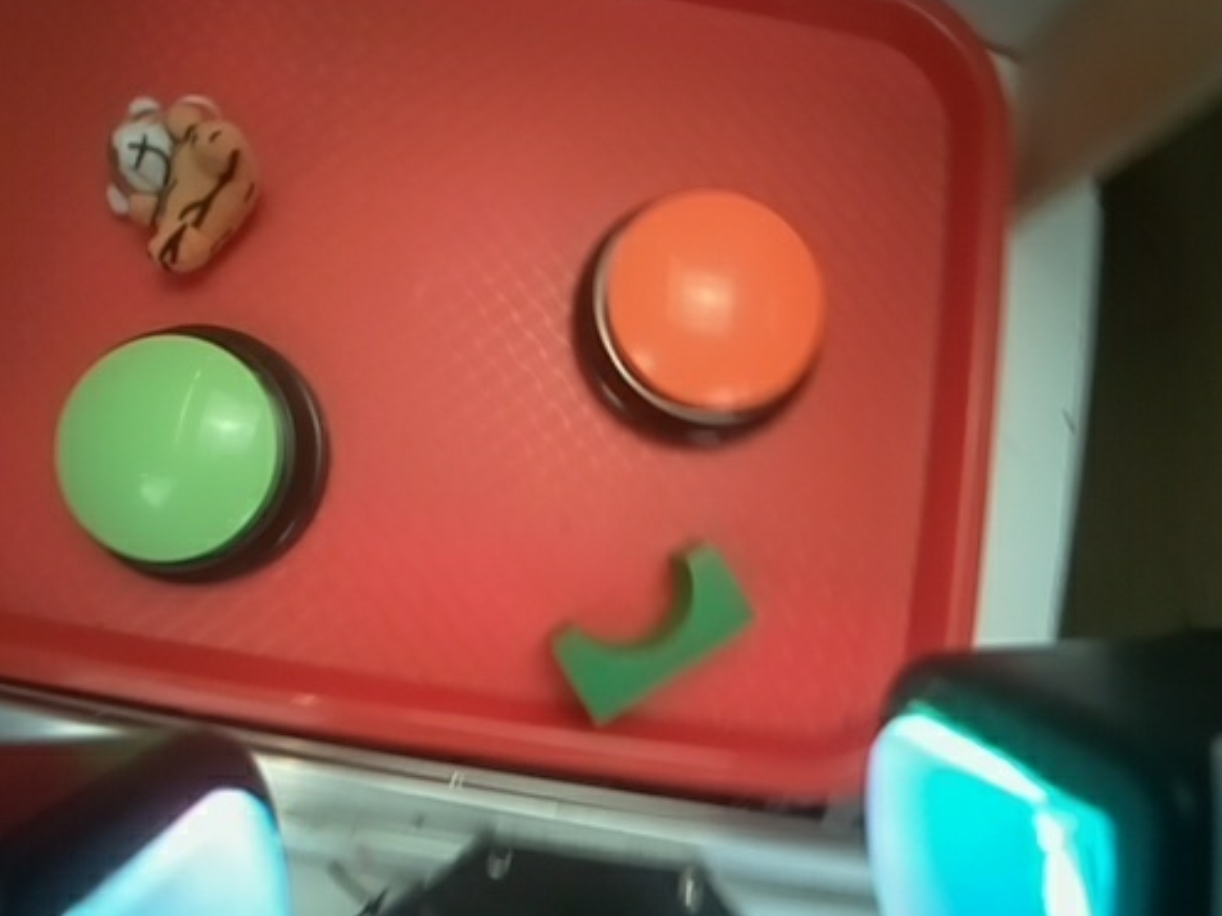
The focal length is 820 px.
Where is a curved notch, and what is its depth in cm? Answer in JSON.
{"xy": [655, 635], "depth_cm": 27.6}
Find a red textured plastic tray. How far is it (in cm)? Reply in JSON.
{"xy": [453, 33], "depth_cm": 29.3}
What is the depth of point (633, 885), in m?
0.250
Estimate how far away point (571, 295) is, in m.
0.289
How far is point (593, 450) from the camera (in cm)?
28.5
